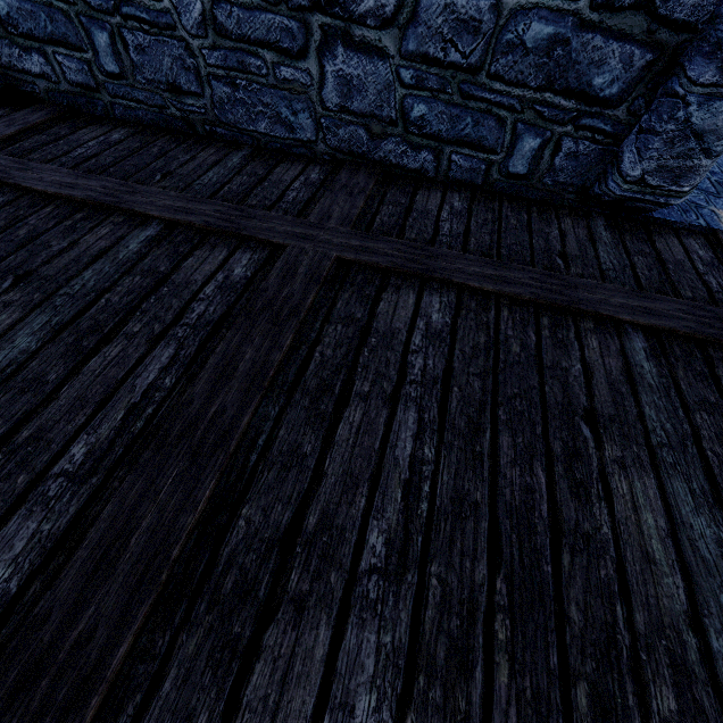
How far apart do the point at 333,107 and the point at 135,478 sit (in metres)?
2.97

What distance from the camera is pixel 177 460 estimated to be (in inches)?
54.2

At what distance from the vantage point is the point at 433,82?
8.58 feet

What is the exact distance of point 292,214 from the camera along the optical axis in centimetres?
259

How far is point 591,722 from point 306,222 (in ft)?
8.70

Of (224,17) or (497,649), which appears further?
(224,17)

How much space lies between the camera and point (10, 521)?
1.24 meters

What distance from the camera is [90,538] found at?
1193 mm

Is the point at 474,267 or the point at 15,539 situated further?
the point at 474,267

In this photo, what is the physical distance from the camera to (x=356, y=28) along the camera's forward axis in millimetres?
2504

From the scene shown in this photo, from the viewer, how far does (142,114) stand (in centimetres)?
333

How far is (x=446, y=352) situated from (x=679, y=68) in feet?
7.62

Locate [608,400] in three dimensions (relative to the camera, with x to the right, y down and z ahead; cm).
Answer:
(119, 19, 175)

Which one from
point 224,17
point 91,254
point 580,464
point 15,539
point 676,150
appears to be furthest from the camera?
point 224,17

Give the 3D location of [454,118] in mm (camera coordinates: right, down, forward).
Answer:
(703, -1836, 2748)

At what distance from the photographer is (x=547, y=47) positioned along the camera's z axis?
2.33 metres

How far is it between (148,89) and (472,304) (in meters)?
3.38

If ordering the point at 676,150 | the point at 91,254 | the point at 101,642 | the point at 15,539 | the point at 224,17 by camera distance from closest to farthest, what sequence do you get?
the point at 101,642
the point at 15,539
the point at 91,254
the point at 676,150
the point at 224,17

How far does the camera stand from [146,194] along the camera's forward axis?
2.54 metres

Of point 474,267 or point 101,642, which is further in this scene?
point 474,267

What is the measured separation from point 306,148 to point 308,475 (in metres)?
2.93

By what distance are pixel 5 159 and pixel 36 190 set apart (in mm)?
569

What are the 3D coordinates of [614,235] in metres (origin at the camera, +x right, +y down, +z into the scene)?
(1.91, -0.95, 2.74)
